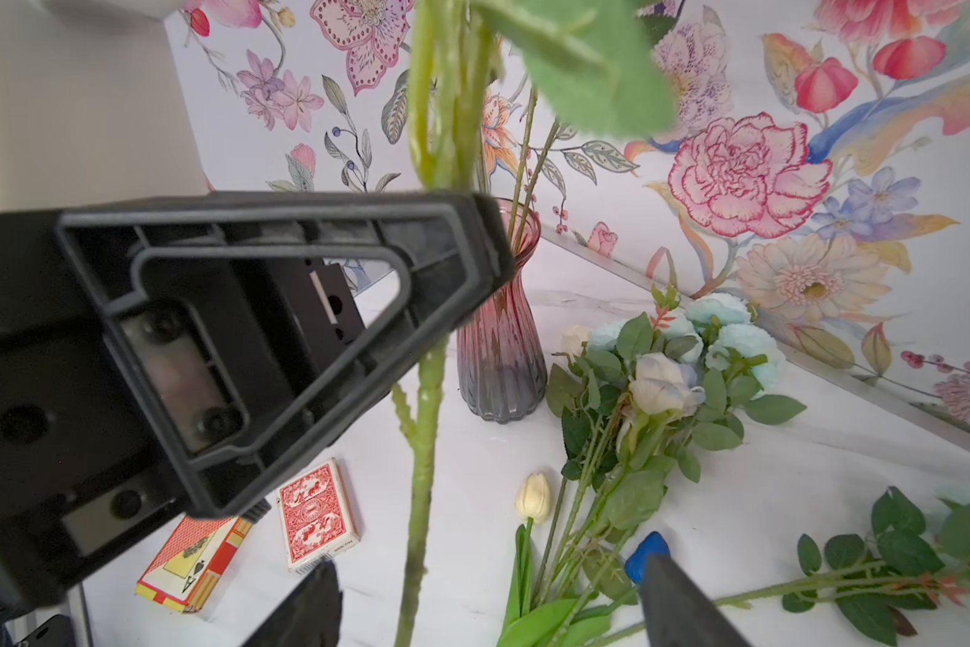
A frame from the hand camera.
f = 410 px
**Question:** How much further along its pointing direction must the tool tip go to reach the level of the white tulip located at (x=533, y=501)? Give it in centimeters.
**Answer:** 23.3

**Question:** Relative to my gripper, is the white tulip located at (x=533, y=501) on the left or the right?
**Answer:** right

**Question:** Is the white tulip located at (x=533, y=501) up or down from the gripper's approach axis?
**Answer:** down

